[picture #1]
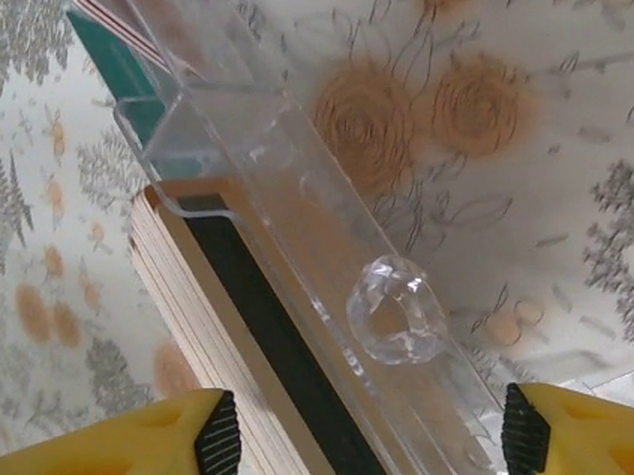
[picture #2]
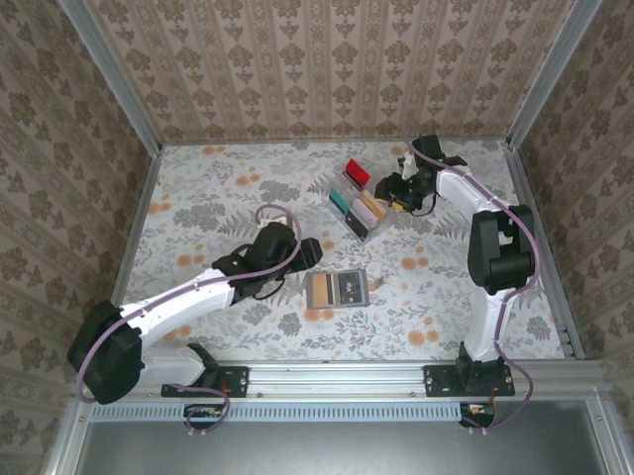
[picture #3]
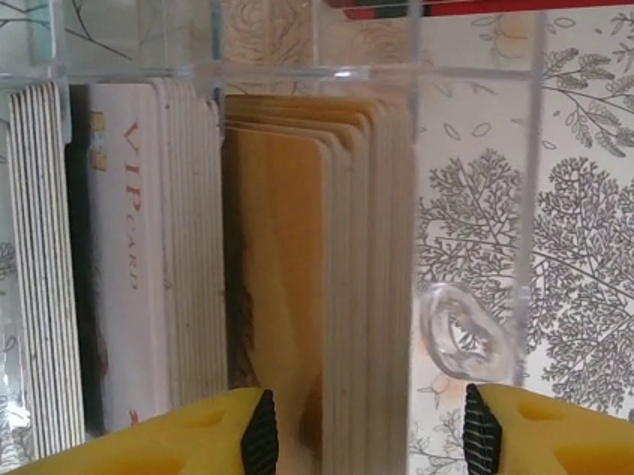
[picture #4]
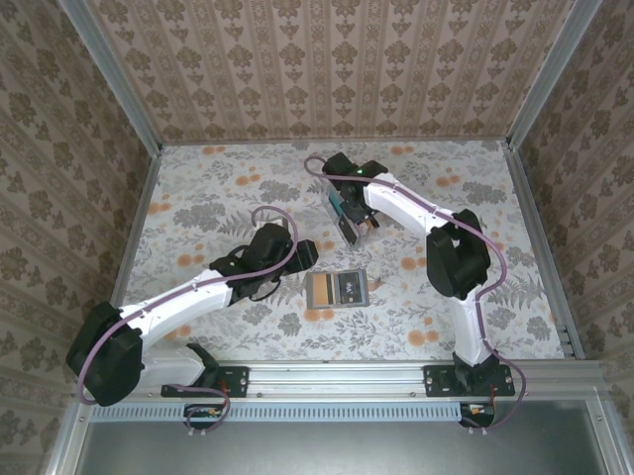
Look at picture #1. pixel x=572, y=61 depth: 14.5cm
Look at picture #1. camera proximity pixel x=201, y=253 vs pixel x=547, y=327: pixel x=201, y=253
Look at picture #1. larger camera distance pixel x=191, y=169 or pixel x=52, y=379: pixel x=52, y=379
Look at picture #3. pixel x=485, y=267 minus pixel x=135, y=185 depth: 11.1cm
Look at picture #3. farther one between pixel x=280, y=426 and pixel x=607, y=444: pixel x=280, y=426
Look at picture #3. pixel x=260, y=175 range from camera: 10.0cm
